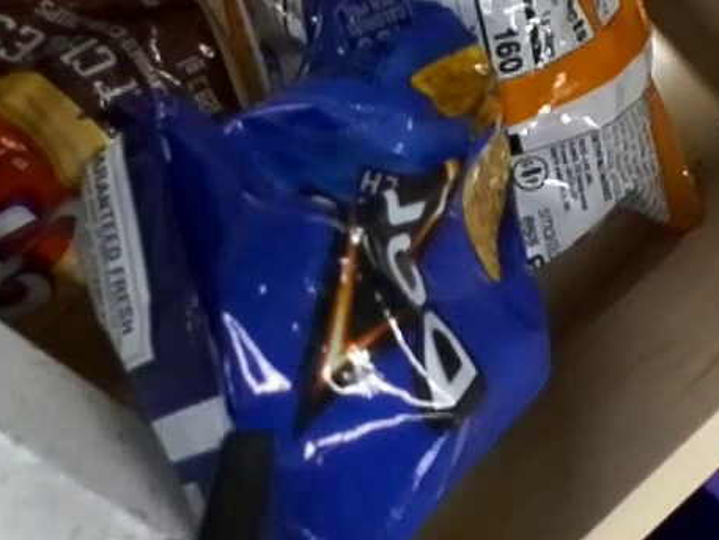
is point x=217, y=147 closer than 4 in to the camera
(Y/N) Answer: N
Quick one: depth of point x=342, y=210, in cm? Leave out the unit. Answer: 20.9
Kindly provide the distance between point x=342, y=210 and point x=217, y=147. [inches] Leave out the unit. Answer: 1.0
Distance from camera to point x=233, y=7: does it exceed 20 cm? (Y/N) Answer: Y
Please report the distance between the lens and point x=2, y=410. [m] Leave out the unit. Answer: 0.192
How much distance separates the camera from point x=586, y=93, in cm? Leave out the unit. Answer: 29.1
